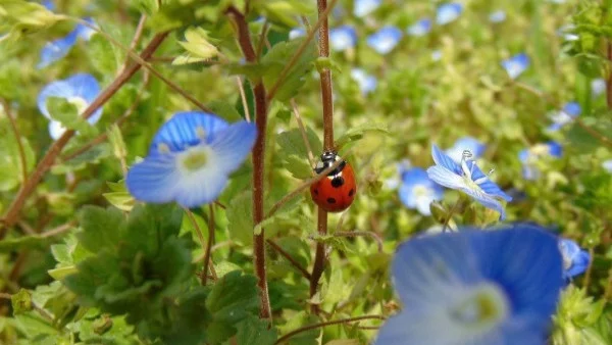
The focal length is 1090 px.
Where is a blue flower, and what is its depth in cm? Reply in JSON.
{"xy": [191, 159], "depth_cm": 11.1}
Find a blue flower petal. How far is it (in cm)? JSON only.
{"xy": [187, 131], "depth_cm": 11.0}
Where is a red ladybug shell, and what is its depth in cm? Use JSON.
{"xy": [334, 185], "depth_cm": 12.8}
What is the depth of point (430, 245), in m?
0.094
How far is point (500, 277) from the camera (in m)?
0.096
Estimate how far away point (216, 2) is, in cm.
10.3
